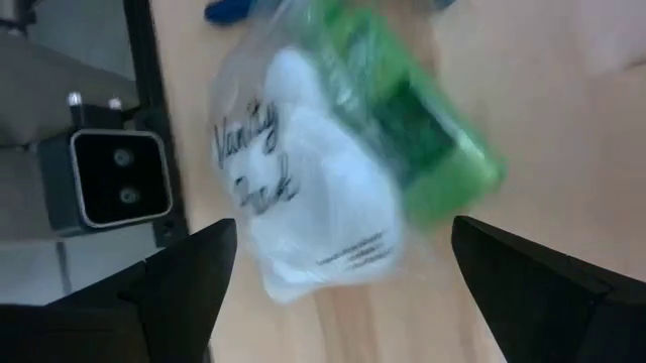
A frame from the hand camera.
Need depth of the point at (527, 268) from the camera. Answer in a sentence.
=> The point at (527, 268) appears at a camera distance of 75 millimeters.
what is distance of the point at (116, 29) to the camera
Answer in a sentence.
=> The distance from the camera to the point at (116, 29) comes out to 191 millimeters.
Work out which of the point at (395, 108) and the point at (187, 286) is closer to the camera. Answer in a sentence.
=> The nearer to the camera, of the point at (395, 108) and the point at (187, 286), is the point at (187, 286).
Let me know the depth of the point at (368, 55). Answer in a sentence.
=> The distance from the camera to the point at (368, 55) is 111 millimeters.
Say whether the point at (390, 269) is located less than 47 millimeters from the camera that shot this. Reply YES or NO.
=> NO.
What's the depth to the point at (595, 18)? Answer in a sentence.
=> Along the camera's viewing axis, the point at (595, 18) is 108 millimeters out.
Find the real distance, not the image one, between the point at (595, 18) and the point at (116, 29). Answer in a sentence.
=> From the point at (595, 18) to the point at (116, 29) it is 230 millimeters.
